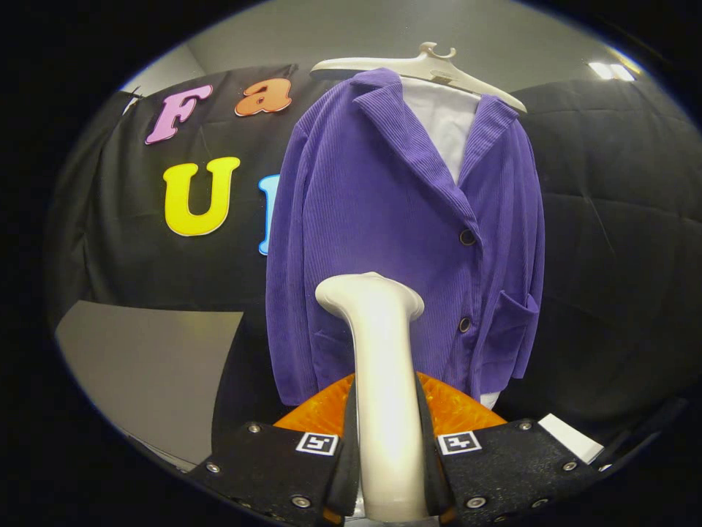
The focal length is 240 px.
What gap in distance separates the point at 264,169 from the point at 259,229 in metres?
0.241

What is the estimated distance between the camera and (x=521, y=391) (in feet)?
1.935

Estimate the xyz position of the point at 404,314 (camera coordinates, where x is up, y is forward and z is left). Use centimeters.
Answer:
(-3.7, 14.5, -3.3)

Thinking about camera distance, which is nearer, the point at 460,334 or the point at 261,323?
the point at 460,334

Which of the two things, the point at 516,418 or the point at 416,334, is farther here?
the point at 516,418

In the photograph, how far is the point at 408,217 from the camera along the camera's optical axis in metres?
0.253

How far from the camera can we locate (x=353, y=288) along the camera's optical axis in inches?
6.51

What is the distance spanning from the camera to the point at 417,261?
264 mm

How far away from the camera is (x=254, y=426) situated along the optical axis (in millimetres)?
67

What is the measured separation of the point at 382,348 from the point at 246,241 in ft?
2.521

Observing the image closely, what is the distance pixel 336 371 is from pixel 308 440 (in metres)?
0.221

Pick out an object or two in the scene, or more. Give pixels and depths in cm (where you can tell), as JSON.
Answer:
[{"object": "purple corduroy jacket", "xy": [382, 211], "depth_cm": 25.0}, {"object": "white garment steamer", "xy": [381, 365], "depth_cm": 11.2}, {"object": "pale hanger", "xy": [425, 68]}, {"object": "white shirt", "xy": [445, 124], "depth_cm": 24.6}]

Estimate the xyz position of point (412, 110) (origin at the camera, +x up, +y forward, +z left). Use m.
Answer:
(0.219, 0.233, -0.065)

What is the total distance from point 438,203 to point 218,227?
75.0 centimetres

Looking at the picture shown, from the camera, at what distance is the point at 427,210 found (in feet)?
0.820

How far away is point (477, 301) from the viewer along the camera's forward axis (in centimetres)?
26.6

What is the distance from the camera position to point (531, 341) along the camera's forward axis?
0.305m

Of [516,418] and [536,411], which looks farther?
[516,418]
